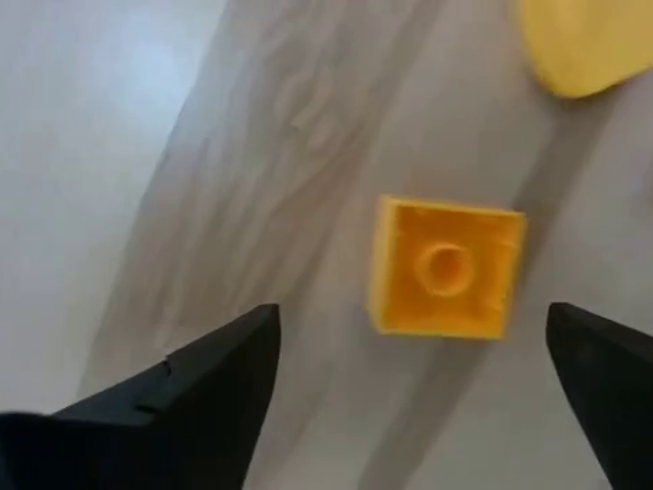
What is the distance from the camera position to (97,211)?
11.7 centimetres

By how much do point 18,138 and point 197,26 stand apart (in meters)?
0.050

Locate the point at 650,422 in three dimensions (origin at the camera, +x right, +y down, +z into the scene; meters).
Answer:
(0.054, 0.030, 0.067)

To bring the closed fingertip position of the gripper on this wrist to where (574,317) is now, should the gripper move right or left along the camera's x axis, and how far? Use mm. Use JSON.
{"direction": "right", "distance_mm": 32}

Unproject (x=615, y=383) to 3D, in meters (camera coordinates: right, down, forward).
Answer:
(0.053, 0.026, 0.076)

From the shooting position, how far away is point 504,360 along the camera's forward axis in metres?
0.136

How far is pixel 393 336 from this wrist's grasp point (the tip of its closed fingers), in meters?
0.025

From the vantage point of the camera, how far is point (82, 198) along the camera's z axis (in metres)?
0.116

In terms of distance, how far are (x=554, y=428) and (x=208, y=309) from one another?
0.121 metres

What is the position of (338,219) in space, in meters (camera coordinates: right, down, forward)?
(0.003, -0.007, 0.122)

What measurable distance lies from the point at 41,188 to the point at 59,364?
4.7cm

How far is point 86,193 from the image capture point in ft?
0.381

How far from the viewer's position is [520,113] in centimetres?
11.9

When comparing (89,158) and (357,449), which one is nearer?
(89,158)

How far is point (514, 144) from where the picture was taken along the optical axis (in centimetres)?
12.1

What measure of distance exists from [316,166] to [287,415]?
7.5 cm

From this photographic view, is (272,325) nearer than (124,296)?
Yes

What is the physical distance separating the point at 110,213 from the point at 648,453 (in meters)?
0.127

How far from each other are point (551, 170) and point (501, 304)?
1.81 inches

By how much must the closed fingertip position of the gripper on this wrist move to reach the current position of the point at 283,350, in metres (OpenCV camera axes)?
(-0.034, 0.010, 0.022)

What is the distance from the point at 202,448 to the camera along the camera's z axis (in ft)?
0.234

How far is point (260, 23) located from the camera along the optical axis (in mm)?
110

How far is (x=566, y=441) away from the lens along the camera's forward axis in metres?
0.145

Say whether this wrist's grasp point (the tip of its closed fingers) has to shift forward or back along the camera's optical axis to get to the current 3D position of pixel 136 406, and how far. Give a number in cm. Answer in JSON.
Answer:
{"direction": "back", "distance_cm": 4.5}
